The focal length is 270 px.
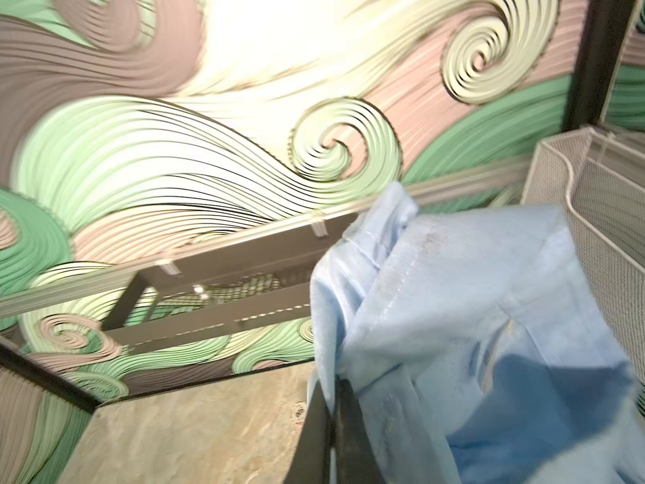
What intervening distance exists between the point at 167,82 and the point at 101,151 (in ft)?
0.499

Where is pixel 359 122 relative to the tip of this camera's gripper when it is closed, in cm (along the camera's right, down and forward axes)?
(5.2, -21.0, 29.0)

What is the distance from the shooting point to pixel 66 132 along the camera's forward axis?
0.392 metres

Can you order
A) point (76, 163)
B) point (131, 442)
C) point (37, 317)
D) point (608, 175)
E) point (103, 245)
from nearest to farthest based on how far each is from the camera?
point (608, 175) → point (76, 163) → point (103, 245) → point (37, 317) → point (131, 442)

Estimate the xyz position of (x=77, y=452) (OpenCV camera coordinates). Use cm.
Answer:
(-63.5, 51.0, 73.4)

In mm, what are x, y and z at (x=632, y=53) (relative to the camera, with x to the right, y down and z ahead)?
(375, -215, 311)

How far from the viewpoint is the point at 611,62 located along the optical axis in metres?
0.325

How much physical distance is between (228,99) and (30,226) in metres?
0.420

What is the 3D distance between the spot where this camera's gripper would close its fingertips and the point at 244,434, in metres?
0.669

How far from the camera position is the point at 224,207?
0.465m

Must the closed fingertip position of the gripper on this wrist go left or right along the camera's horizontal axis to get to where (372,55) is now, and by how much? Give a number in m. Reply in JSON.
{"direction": "right", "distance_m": 0.062}

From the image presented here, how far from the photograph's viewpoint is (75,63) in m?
0.345

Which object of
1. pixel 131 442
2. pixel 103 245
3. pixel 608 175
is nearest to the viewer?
pixel 608 175

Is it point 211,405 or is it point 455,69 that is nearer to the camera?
point 455,69

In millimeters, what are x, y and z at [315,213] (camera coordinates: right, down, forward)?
(-10, -45, 454)

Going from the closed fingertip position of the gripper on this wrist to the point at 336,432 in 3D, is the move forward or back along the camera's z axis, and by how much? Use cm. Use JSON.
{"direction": "back", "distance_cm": 2.2}

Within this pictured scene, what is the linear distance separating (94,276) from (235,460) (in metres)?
0.457

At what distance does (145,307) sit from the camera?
0.493m

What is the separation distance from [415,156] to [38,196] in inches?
23.71

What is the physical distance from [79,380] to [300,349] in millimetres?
633

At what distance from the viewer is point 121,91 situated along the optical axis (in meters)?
0.362

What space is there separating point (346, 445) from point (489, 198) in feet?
1.529

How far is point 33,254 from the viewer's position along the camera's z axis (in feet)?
1.695

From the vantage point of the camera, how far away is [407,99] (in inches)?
14.49

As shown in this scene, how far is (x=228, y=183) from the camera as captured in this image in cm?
44.0

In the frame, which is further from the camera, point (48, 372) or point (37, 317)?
point (48, 372)

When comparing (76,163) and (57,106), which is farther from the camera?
(76,163)
